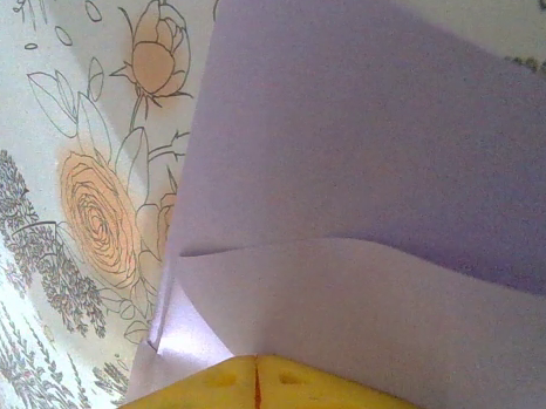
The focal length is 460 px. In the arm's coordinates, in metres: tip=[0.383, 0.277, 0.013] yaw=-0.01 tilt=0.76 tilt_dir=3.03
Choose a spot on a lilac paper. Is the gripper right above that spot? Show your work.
Lilac paper: at (352, 121)
Going straight down, the gripper lands at: (260, 375)
Error right in the image ≈ 0.018 m
Error up in the image ≈ 0.055 m
Image right, in the arm's axes = (cos(yaw), sin(yaw)) = (cos(-0.01), sin(-0.01)) = (1.000, -0.010)
Image up, in the arm's axes = (-sin(yaw), cos(yaw)) = (0.010, 1.000)
Move = error right × image right + error up × image up = 0.018 × (1.000, -0.010) + 0.055 × (0.010, 1.000) = (0.019, 0.055) m
New position = tip + move = (0.383, 0.277) + (0.019, 0.055) = (0.402, 0.332) m
Length of the move = √(0.019² + 0.055²) = 0.058 m
Lined up (within 0.02 m)? 0.058 ≥ 0.02, so no
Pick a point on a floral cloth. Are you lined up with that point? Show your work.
Floral cloth: at (42, 45)
Going straight down, the gripper lands at: (260, 375)
Error right in the image ≈ -0.071 m
Error up in the image ≈ 0.063 m
Image right, in the arm's axes = (cos(yaw), sin(yaw)) = (cos(-0.01), sin(-0.01)) = (1.000, -0.010)
Image up, in the arm's axes = (-sin(yaw), cos(yaw)) = (0.010, 1.000)
Move = error right × image right + error up × image up = -0.071 × (1.000, -0.010) + 0.063 × (0.010, 1.000) = (-0.070, 0.064) m
New position = tip + move = (0.383, 0.277) + (-0.070, 0.064) = (0.313, 0.341) m
Length of the move = √((-0.070)² + 0.064²) = 0.095 m
Lined up (within 0.02 m)? 0.095 ≥ 0.02, so no
